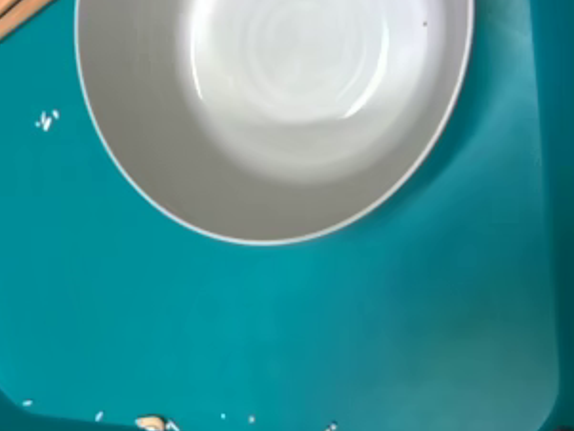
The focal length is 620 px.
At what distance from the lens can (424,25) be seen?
0.198m

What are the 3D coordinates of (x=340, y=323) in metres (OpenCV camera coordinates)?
(0.019, 0.040, 0.230)

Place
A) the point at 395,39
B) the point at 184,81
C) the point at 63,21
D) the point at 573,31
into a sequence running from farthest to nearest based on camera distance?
1. the point at 63,21
2. the point at 184,81
3. the point at 395,39
4. the point at 573,31

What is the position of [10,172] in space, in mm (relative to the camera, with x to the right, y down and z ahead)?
(-129, -20, 279)

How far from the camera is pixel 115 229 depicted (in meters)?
0.262

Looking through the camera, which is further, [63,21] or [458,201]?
[63,21]

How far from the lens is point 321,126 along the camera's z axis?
8.50 inches

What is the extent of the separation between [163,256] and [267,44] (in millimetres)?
96

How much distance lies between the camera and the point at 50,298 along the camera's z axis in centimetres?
28.3

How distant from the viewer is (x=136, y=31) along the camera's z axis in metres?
0.215

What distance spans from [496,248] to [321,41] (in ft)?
0.293

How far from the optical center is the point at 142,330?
0.872 ft

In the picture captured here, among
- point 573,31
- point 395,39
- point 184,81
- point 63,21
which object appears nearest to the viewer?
point 573,31

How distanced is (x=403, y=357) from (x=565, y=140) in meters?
0.090

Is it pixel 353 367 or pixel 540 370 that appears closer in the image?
pixel 540 370

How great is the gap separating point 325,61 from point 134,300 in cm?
13.0

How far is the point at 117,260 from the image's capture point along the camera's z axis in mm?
264

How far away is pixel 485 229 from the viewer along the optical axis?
0.670 ft

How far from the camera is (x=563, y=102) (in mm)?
186

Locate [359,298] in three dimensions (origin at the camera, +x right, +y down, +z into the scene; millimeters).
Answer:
(26, 30, 225)

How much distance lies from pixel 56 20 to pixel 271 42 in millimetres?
101

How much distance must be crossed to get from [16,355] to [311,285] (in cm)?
16.7

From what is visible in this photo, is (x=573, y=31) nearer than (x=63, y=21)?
Yes
